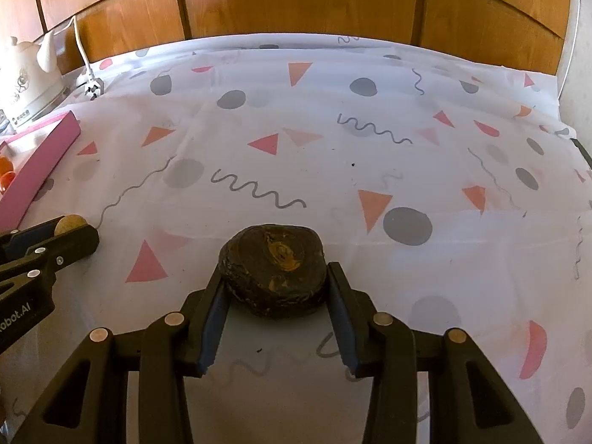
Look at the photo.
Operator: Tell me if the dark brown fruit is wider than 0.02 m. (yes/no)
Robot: yes
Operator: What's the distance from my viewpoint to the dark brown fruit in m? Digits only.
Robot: 0.102
